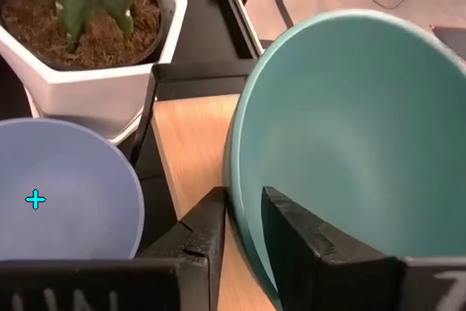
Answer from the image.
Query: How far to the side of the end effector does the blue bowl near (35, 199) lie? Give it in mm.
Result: left 173 mm
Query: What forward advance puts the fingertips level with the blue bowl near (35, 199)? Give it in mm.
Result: ~116 mm
